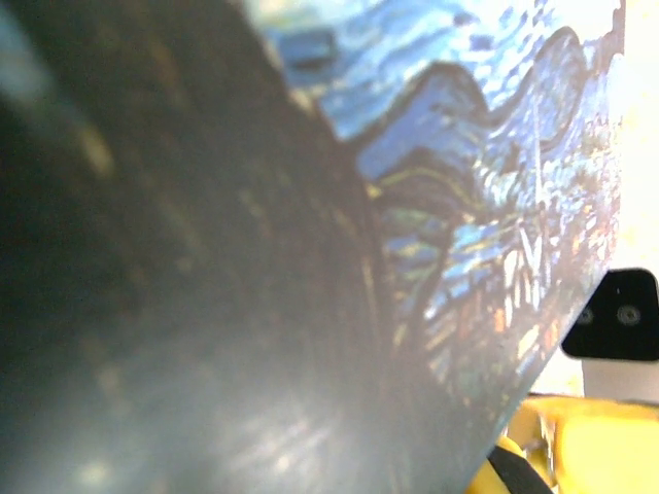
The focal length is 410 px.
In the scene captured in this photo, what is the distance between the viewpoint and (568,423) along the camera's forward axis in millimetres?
113

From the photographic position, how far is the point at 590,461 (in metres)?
0.11

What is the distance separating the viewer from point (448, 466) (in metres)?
0.06

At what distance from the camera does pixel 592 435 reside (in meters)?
0.11

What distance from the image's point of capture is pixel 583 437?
111mm

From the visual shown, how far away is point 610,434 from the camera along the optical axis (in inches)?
4.38

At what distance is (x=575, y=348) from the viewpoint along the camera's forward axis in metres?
0.19

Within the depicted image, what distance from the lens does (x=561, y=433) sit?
0.368 feet
